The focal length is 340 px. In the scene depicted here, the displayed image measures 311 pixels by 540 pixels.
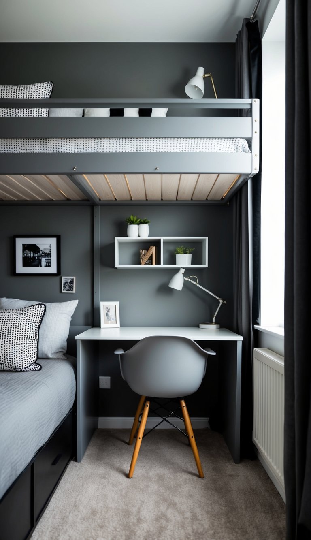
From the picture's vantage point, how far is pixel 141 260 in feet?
8.25

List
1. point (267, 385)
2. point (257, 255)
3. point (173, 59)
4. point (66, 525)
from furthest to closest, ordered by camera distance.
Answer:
point (173, 59) → point (257, 255) → point (267, 385) → point (66, 525)

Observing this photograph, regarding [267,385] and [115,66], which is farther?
[115,66]

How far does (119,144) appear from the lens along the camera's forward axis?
192cm

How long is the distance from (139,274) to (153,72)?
1563 millimetres

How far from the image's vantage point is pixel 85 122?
6.17 feet

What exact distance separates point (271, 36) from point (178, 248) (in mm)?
1477

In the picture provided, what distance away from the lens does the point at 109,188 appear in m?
2.29

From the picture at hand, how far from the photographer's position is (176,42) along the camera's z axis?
8.61 feet

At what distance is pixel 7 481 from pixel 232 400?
141 centimetres

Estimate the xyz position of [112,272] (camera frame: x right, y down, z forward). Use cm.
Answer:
(-33, 2, 264)

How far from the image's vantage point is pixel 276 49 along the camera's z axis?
2182 mm

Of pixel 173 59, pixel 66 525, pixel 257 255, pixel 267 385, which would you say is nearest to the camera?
pixel 66 525

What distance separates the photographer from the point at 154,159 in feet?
6.23

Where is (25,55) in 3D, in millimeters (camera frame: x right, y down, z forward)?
(-1011, -1669, 2645)

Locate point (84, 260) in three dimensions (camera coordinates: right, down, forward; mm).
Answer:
(-555, -76, 2652)

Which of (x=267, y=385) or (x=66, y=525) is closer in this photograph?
(x=66, y=525)

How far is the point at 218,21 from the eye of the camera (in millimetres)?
2393

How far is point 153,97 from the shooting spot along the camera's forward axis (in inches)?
103

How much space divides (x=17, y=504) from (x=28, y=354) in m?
0.79

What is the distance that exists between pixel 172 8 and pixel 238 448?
2.87 meters

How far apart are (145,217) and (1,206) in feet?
3.72

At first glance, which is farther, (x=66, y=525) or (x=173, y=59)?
(x=173, y=59)
